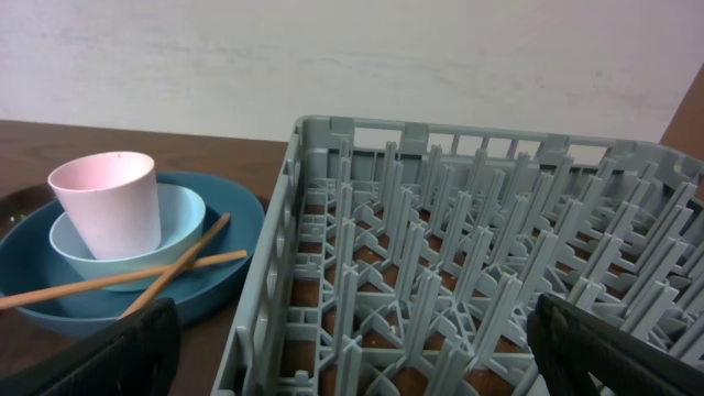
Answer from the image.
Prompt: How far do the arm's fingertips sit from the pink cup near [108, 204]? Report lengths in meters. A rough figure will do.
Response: 0.27 m

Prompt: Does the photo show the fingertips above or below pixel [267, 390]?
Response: above

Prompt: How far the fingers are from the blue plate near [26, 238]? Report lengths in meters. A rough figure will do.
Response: 0.33 m

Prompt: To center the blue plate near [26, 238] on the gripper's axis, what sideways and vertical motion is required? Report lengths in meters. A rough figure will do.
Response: 0.27 m to the left / 0.08 m down

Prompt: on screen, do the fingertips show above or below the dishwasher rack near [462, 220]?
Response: below

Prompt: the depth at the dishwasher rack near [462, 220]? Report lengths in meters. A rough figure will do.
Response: 0.34 m

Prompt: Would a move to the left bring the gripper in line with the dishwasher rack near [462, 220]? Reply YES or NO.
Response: NO

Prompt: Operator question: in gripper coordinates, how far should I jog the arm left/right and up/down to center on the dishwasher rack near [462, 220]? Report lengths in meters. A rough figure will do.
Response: 0.11 m to the right / 0.09 m down

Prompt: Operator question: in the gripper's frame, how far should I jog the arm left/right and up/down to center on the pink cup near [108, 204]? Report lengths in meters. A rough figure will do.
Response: 0.19 m to the left / 0.05 m down

